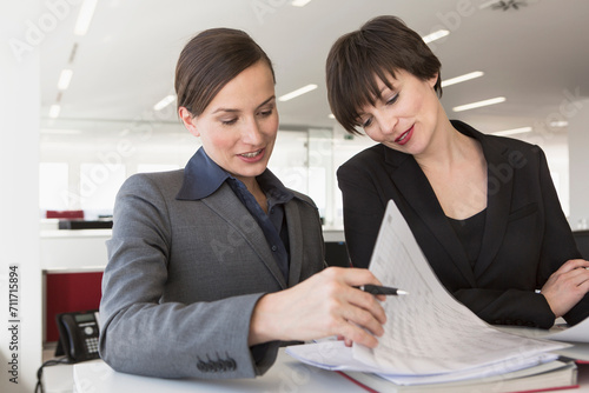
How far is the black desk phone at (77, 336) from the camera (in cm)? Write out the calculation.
Edges: (78, 311), (78, 362)
Actual size parallel to the image plane ≈ 21.3 cm
Size in pixels = 362 - 311 = 51 px
Focal length ≈ 590 px
Depth = focal length * actual size / size in pixels = 590 * 21.3 / 51 = 246.4 cm
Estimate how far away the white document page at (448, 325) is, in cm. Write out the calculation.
Edges: (388, 202), (562, 348)
Actual size parallel to the image plane ≈ 29.1 cm
Size in pixels = sqrt((562 - 388)^2 + (348 - 202)^2) = 227 px
Depth = focal length * actual size / size in pixels = 590 * 29.1 / 227 = 75.6 cm
